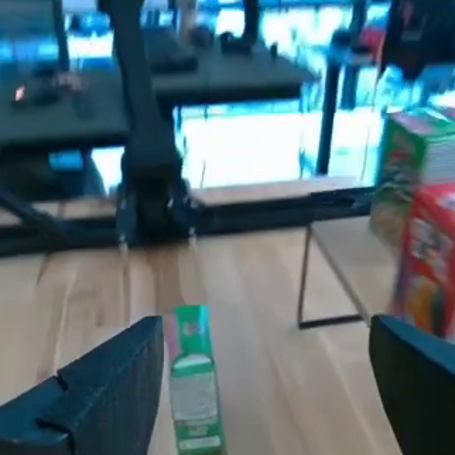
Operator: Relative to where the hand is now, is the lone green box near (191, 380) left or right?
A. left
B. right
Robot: A. left
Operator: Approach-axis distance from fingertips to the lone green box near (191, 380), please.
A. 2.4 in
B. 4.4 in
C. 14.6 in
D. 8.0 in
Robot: D. 8.0 in
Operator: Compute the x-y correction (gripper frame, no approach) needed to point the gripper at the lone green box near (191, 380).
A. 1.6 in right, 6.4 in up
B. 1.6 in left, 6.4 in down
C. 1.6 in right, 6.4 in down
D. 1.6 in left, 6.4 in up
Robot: B. 1.6 in left, 6.4 in down
